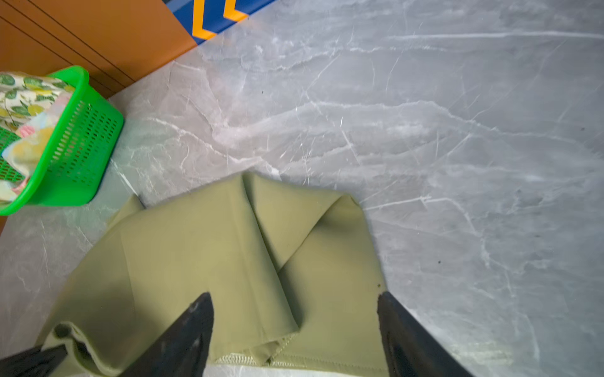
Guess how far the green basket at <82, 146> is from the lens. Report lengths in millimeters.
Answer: 381mm.
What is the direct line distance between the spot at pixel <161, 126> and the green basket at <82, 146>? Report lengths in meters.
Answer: Around 0.136m.
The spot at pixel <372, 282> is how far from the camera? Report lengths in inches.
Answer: 7.9in from the camera.
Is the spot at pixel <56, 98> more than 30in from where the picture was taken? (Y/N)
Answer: N
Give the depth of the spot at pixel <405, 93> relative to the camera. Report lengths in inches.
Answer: Looks like 9.8in.
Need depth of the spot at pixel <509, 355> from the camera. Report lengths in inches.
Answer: Maybe 6.2in.
